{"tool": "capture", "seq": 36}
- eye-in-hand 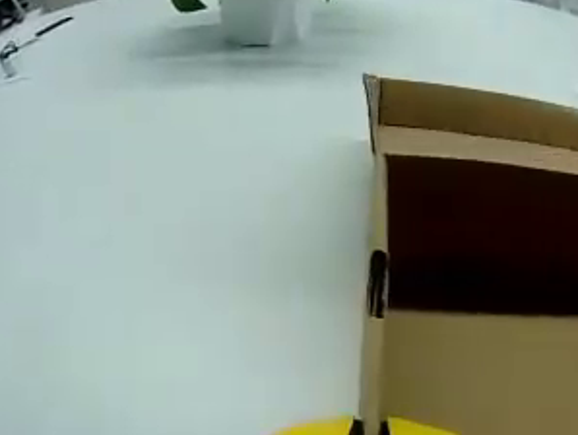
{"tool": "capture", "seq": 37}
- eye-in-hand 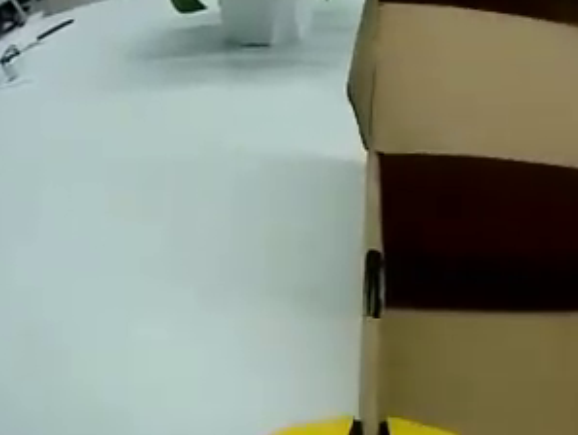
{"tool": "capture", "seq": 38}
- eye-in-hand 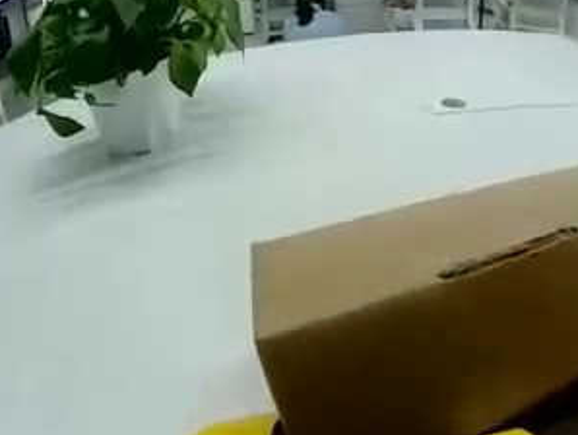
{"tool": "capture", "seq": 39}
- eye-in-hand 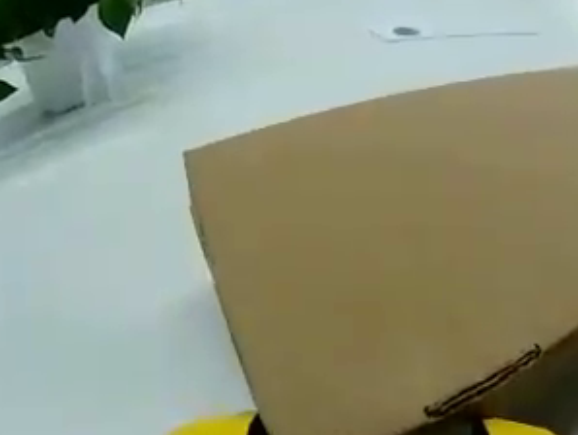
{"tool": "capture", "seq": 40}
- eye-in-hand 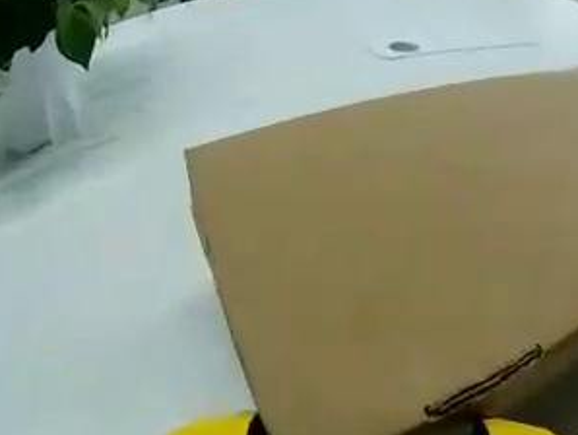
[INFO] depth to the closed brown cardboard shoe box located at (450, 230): 130 mm.
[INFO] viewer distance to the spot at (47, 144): 443 mm.
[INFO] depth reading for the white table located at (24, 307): 261 mm.
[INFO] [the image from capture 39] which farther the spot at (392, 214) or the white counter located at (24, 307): The white counter located at (24, 307).
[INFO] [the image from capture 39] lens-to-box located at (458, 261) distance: 121 mm.
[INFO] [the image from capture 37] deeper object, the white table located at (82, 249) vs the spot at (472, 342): The white table located at (82, 249).
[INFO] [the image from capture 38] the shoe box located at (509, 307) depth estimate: 76 mm.
